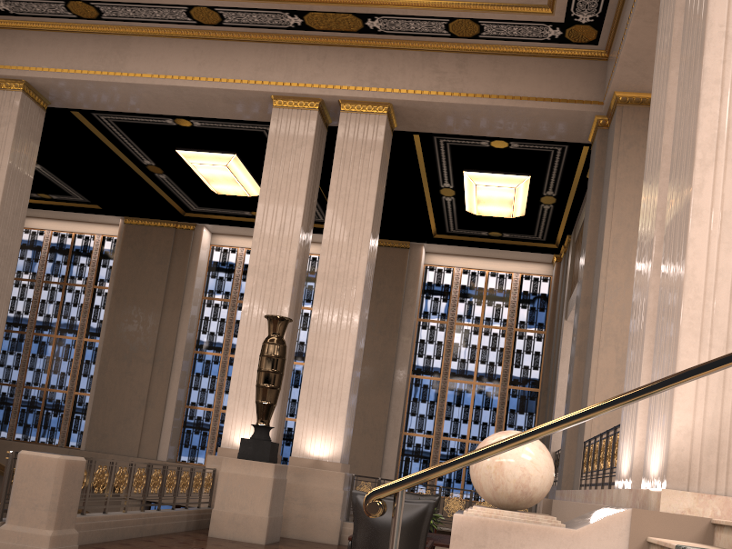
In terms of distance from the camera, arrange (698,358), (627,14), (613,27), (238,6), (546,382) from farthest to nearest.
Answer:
(546,382)
(238,6)
(613,27)
(627,14)
(698,358)

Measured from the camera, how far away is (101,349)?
19067 millimetres

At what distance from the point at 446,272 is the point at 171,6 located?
907cm

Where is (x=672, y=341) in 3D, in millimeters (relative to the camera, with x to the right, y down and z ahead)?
(1758, 382, 4560)

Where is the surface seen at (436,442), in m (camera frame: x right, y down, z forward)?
(1.60, 3.80, 17.91)

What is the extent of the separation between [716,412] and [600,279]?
20.3 ft

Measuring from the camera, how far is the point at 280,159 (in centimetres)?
1216

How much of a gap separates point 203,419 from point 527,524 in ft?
51.0

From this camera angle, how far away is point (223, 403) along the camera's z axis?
62.0 feet

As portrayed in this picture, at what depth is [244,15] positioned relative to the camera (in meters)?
12.1

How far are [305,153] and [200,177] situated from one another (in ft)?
16.8

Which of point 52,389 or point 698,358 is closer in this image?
point 698,358

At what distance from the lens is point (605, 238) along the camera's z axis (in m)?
10.4

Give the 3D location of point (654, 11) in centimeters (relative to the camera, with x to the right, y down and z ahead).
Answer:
(314, -284, 914)

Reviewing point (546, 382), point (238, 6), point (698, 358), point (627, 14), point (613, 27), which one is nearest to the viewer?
point (698, 358)

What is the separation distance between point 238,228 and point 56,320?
5204mm

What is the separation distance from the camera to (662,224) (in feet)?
18.5

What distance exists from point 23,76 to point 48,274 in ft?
27.7

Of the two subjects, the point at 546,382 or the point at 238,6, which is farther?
the point at 546,382

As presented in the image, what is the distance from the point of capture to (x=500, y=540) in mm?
4212

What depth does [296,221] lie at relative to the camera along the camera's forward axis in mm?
11872

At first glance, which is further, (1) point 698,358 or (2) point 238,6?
(2) point 238,6

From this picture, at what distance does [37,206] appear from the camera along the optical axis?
20.0 m
